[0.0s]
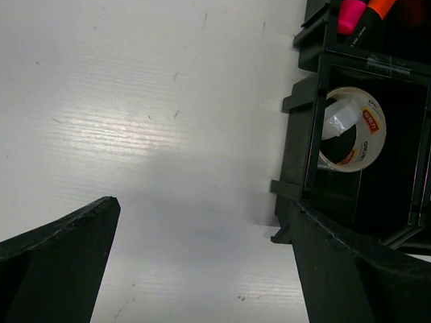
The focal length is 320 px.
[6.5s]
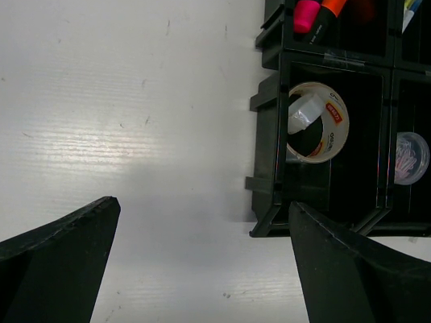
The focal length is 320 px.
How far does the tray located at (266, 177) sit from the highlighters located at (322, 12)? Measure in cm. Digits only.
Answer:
21.0
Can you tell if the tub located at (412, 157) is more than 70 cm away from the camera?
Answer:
Nope
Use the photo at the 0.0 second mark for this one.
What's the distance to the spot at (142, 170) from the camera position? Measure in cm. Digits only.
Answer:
32.3
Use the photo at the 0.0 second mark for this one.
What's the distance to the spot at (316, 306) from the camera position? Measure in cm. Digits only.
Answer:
10.8
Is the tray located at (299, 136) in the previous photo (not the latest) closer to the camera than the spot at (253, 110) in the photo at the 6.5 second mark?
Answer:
Yep
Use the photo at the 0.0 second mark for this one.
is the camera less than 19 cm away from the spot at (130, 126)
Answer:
Nope
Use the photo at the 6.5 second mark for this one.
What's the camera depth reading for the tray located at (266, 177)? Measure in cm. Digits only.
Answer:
30.5
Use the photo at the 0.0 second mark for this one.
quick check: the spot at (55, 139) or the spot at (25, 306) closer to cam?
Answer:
spot at (25, 306)
